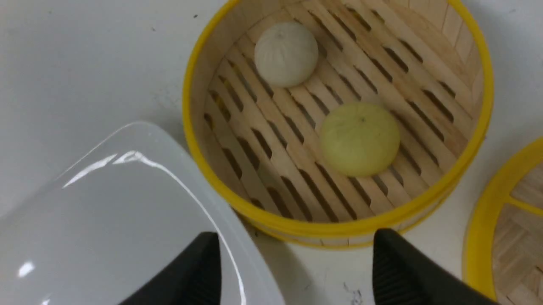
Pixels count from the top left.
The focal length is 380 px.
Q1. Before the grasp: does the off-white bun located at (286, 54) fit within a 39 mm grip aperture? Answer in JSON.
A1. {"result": false}

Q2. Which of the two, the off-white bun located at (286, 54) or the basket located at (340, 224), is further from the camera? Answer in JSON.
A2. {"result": "off-white bun"}

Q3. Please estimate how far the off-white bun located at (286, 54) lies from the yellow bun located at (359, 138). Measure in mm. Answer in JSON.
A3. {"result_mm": 92}

